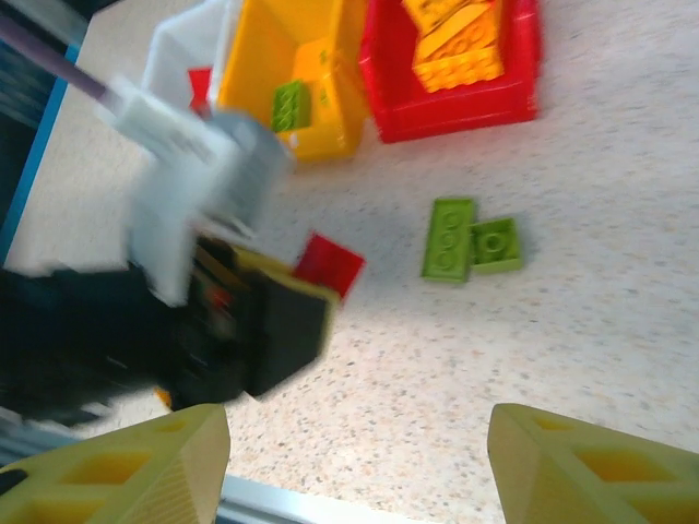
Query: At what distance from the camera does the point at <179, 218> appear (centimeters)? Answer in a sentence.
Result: The distance between the lens and the point at <179, 218> is 15.9 centimeters.
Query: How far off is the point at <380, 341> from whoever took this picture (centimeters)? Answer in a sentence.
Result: Along the camera's viewing axis, the point at <380, 341> is 32.5 centimeters out.
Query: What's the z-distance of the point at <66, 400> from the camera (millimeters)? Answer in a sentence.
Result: The depth of the point at <66, 400> is 151 millimeters.
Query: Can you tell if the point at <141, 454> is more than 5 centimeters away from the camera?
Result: yes
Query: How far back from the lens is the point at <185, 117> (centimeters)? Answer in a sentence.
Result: The depth of the point at <185, 117> is 16.3 centimeters.
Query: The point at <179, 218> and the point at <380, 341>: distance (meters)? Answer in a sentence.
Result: The distance separating the point at <179, 218> and the point at <380, 341> is roughly 0.202 meters.
